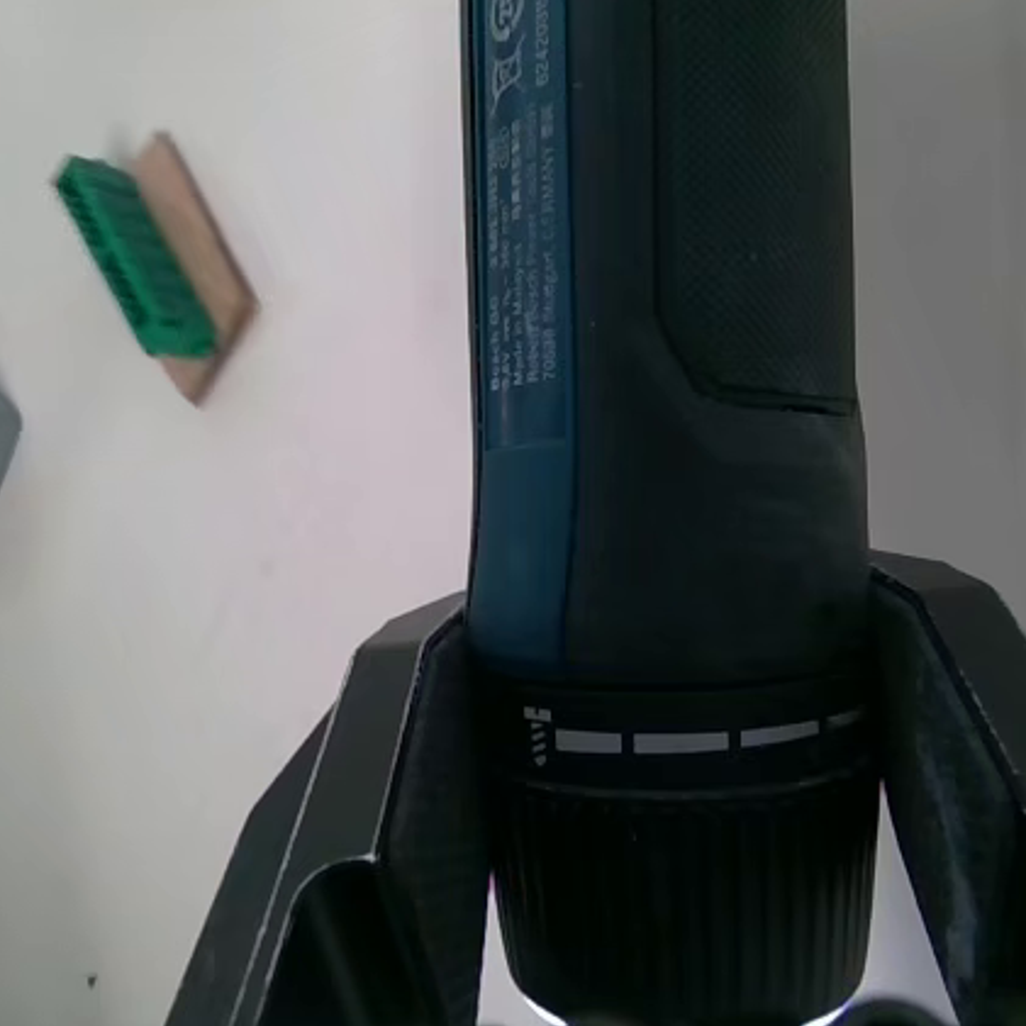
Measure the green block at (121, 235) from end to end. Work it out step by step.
True size ≈ 4.2 cm
Edge pixels: (78, 156), (189, 356)
Size in pixels = √((189 − 78)² + (356 − 156)²) = 229 px
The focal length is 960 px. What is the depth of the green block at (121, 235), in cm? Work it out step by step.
Distance = focal length × true size ÷ size in pixels = 960 × 4.2 ÷ 229 = 17.6 cm
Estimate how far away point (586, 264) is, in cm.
7.6
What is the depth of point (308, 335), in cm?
18.5
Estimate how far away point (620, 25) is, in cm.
7.3
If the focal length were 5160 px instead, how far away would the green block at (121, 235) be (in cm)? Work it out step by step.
Distance = focal length × true size ÷ size in pixels = 5160 × 4.2 ÷ 229 = 94.6 cm
